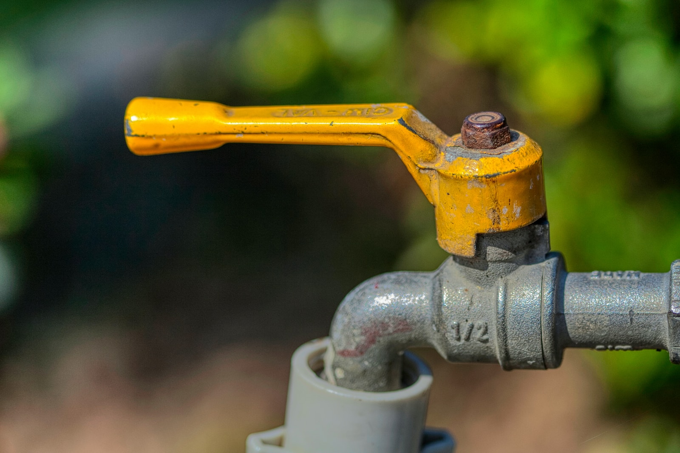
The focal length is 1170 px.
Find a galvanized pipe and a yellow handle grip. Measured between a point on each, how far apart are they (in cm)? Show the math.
Galvanized pipe: at (615, 310), depth ≈ 27.0 cm
Yellow handle grip: at (394, 128), depth ≈ 27.4 cm
Offset in the image plane ≈ 6.6 cm
Depth offset = 27.4 - 27.0 = 0.4 cm
Straight-line distance = √(offset in the image plane² + depth offset²) = √(6.6² + 0.4²) = 6.6 cm
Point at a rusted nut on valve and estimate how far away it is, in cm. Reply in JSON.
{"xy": [485, 130], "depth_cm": 26.7}
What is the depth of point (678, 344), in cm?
26.4
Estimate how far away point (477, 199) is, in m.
0.264
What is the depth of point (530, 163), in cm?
26.4
